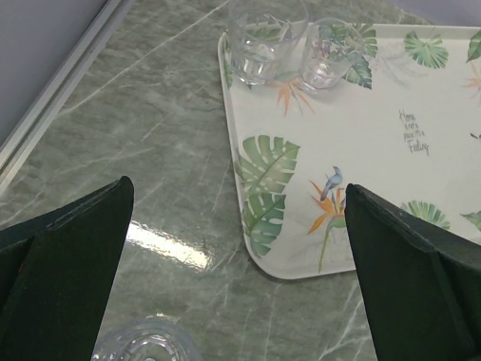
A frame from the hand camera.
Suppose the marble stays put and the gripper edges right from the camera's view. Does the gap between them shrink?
no
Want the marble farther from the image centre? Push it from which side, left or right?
right
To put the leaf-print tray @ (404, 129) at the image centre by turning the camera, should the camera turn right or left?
right
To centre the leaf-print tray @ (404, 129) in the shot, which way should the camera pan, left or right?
right
